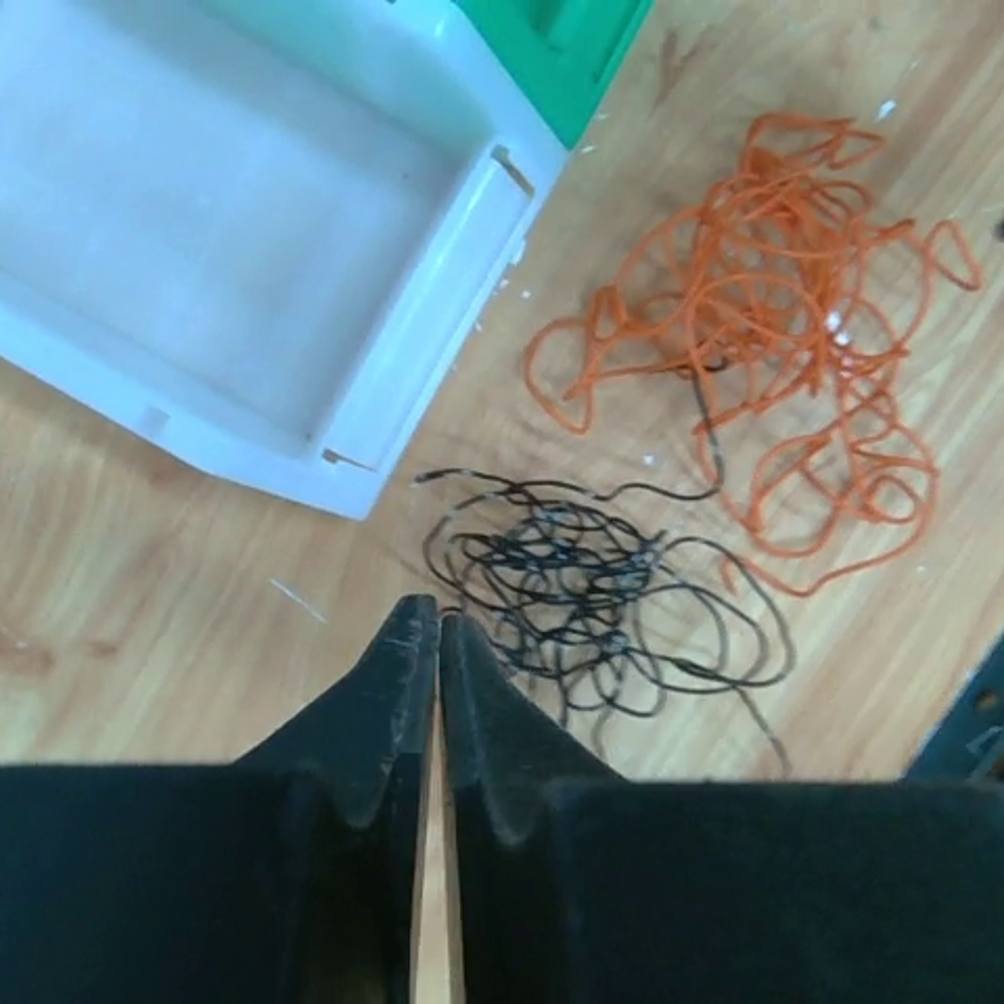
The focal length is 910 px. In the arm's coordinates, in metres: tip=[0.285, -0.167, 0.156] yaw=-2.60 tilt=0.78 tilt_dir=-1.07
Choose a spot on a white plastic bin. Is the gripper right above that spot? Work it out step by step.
White plastic bin: at (197, 193)
Going straight down, the gripper lands at: (425, 524)
Gap right in the picture: about -0.071 m
Gap up in the picture: about 0.102 m
Picture right, in the arm's axes = (cos(yaw), sin(yaw)) = (cos(-2.60), sin(-2.60)) = (-0.857, -0.516)
Picture up, in the arm's axes = (-sin(yaw), cos(yaw)) = (0.516, -0.857)
Move = gap right * picture right + gap up * picture up = -0.071 * (-0.857, -0.516) + 0.102 * (0.516, -0.857) = (0.113, -0.051) m
Goal = tip + move = (0.285, -0.167) + (0.113, -0.051) = (0.398, -0.218) m
Length of the move = sqrt(0.113^2 + (-0.051)^2) = 0.124 m
Lined up (within 0.02 m)? 0.124 >= 0.02, so no
